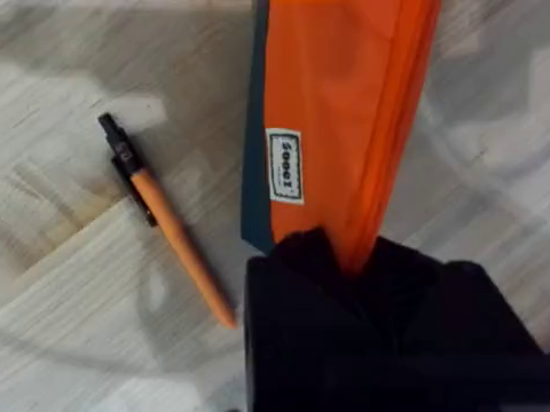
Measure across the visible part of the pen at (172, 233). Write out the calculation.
Physical size ≈ 14.3 cm
Edge pixels: (101, 117), (229, 327)
Apparent size = √((229 − 101)² + (327 − 117)²) = 246 px
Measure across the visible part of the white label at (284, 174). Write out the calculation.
Physical size ≈ 3.8 cm
Edge pixels: (283, 129), (286, 202)
Apparent size = √((286 − 283)² + (202 − 129)²) = 73 px
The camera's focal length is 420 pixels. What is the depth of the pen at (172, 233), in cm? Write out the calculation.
Depth = focal length × physical size / apparent size = 420 × 14.3 / 246 = 24.4 cm
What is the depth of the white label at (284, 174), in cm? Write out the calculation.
Depth = focal length × physical size / apparent size = 420 × 3.8 / 73 = 21.9 cm
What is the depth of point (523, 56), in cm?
27.5
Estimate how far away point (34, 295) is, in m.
0.229
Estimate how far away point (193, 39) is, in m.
0.219
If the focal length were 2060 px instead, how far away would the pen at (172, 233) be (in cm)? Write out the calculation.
Depth = focal length × physical size / apparent size = 2060 × 14.3 / 246 = 119.7 cm
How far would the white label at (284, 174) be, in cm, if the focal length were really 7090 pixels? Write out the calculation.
Depth = focal length × physical size / apparent size = 7090 × 3.8 / 73 = 369.1 cm
